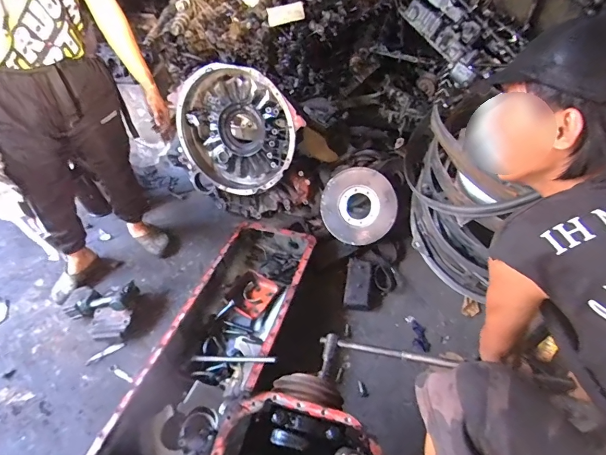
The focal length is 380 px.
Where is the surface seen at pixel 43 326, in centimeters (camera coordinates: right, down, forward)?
(-105.3, 40.4, 164.8)

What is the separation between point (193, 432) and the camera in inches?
48.86

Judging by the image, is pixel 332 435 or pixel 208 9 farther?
pixel 208 9

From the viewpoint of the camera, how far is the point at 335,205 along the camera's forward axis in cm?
170.5

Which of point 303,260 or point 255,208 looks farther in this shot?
point 255,208

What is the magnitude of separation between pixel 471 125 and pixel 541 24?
1784mm

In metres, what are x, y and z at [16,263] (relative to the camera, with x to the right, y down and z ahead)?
(-1.301, 0.164, 1.852)

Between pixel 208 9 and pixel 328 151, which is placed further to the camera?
pixel 208 9

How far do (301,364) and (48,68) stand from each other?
130.1 centimetres

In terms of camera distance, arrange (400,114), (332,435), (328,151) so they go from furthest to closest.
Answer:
(400,114) > (328,151) > (332,435)

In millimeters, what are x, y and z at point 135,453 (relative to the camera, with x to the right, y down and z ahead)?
(-484, 661, 1158)

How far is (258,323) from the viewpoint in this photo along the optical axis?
152.1 centimetres

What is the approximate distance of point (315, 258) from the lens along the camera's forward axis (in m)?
1.648

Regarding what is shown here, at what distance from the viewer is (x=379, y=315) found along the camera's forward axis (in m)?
1.561

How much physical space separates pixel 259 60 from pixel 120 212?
0.992 metres

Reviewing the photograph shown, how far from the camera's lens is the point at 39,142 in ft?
4.025

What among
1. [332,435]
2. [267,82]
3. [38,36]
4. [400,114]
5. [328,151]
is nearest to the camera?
[332,435]

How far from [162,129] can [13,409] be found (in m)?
1.138

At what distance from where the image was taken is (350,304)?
5.233 feet

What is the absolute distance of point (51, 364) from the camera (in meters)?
1.536

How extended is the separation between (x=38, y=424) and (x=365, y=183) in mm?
1482

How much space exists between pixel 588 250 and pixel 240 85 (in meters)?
1.486

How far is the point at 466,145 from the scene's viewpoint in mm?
1138
